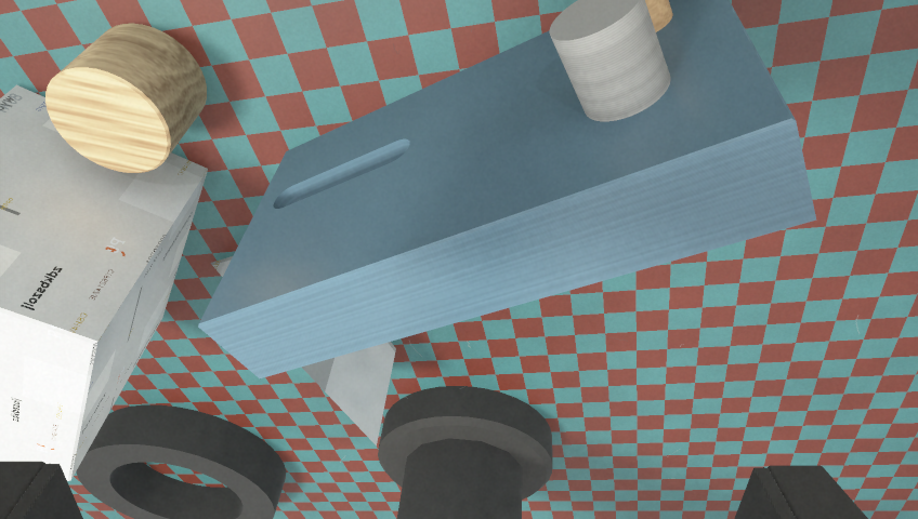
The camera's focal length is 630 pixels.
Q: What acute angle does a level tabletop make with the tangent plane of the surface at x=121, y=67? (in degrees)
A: 90 deg
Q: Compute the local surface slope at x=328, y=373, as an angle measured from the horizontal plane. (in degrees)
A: 90 deg
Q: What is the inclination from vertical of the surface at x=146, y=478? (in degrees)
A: 0 deg
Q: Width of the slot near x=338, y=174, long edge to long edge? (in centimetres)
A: 1.1 cm
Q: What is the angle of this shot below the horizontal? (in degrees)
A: 46 deg
